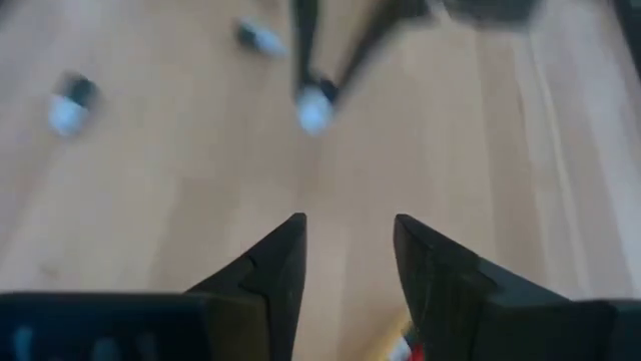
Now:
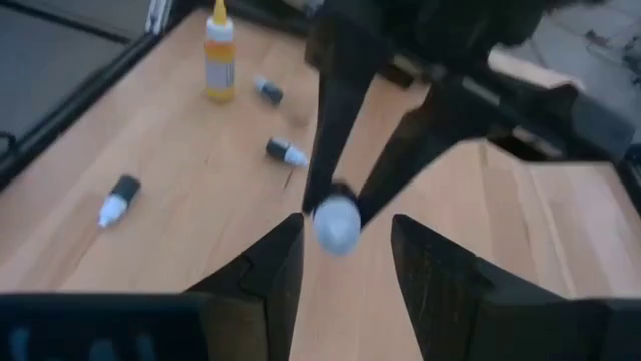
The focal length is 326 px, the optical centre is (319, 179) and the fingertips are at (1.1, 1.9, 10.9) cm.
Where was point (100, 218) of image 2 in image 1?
[53, 124]
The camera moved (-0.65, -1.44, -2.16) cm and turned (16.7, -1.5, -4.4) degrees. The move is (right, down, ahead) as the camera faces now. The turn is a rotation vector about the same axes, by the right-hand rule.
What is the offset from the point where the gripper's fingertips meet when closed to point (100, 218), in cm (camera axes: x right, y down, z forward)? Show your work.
Match in image 1: (53, 124)
Lens distortion: small
With the camera's turn undone = (53, 124) rotated by (-16.7, 1.5, 4.4) degrees = (72, 200)
Disparity in x = 72 - 100 = -28 px
Pixels from centre = 72 - 319 = -247 px
Depth = (focal length × move right - pixels from centre × move ahead) / disparity = (326 × (-0.65) - (-247) × (-2.16)) / (-28) = (-211.9 - 533.52) / (-28) = -745.42 / (-28) = 26.6 cm
Right of the camera ≈ -18.1 cm
Down from the camera ≈ 3.2 cm
From the fingertips = (right, down, depth) - fingertips = (-18.1, 3.2, 26.6) - (1.1, 1.9, 10.9) = (-19.2, 1.3, 15.7) cm
Between the fingers? no
